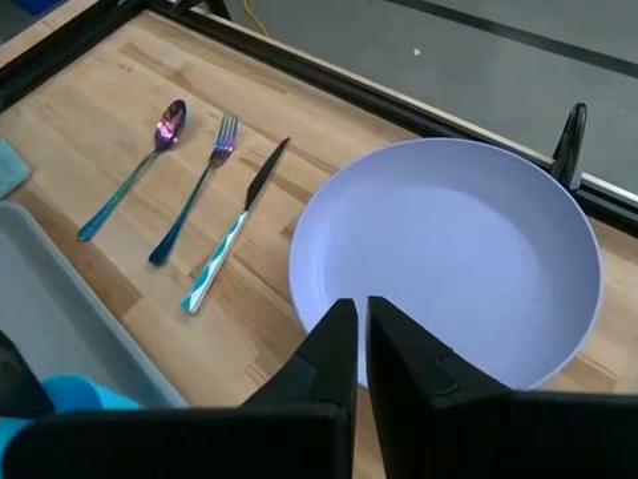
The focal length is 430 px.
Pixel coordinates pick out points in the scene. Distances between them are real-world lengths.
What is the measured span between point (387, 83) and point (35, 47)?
1.337 meters

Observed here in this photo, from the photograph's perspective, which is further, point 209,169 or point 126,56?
point 126,56

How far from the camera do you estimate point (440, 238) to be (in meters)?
0.399

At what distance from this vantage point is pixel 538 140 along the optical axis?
1.476 meters

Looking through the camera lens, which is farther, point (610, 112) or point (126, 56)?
point (610, 112)

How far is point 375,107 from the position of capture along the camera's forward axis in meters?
0.491

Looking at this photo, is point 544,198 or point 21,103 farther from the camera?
point 21,103

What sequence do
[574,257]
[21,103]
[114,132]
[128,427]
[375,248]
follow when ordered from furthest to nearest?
[21,103]
[114,132]
[375,248]
[574,257]
[128,427]

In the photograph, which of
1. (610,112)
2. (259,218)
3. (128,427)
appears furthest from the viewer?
(610,112)

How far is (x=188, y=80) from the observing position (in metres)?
0.600

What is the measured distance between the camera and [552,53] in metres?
1.673

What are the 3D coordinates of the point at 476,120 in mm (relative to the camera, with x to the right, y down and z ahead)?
(575, -434, 1574)

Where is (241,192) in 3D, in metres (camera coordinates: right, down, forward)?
(-0.086, -0.052, 0.475)

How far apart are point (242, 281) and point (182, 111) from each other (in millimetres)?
248

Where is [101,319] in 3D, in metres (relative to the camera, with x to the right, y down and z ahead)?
(-0.204, 0.075, 0.400)

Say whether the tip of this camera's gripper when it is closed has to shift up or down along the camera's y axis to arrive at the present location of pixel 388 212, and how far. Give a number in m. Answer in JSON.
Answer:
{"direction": "up", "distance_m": 0.045}

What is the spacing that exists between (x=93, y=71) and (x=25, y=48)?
0.170 meters

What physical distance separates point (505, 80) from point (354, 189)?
4.950ft

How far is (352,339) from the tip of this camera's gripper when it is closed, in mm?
30

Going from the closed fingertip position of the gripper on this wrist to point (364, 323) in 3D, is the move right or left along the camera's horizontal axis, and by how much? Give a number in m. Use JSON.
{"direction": "right", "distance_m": 0.028}

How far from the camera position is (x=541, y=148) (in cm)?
145.2

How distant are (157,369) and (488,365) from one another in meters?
0.271

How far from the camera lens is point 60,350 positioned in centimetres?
41.1

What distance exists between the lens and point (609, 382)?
31.3cm

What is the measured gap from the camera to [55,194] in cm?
53.0

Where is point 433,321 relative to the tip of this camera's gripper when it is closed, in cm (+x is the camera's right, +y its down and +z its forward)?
(8.6, 4.9, 25.1)

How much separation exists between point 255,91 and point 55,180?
0.281 metres
